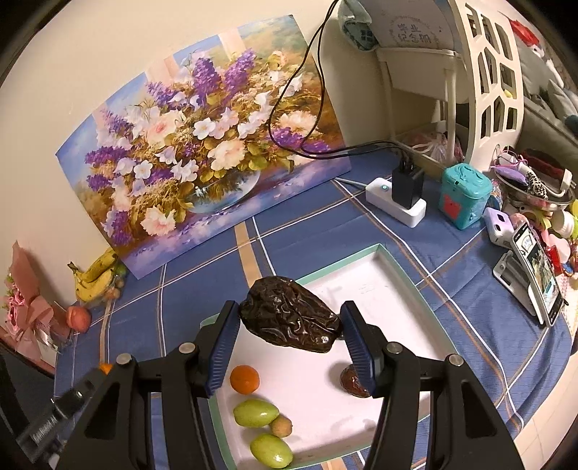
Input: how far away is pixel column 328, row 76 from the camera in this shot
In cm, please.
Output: 38.1
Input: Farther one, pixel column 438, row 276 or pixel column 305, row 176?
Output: pixel column 305, row 176
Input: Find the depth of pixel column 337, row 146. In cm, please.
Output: 43.4
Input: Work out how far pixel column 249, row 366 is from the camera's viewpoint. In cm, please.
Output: 24.3
